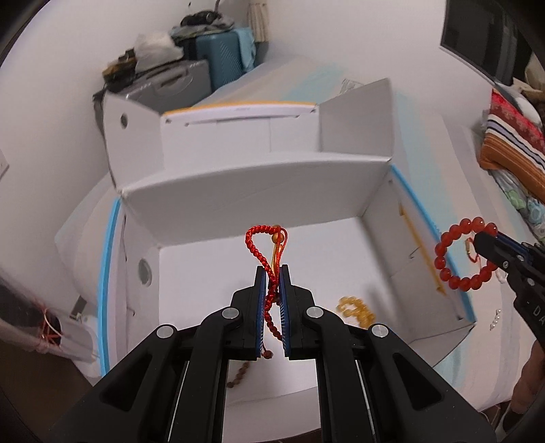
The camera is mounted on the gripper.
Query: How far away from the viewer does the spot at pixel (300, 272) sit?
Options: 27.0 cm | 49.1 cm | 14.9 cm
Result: 27.0 cm
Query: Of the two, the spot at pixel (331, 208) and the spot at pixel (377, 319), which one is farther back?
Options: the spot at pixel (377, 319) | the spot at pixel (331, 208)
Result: the spot at pixel (331, 208)
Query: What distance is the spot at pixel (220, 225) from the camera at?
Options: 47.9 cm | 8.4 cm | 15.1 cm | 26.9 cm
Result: 26.9 cm
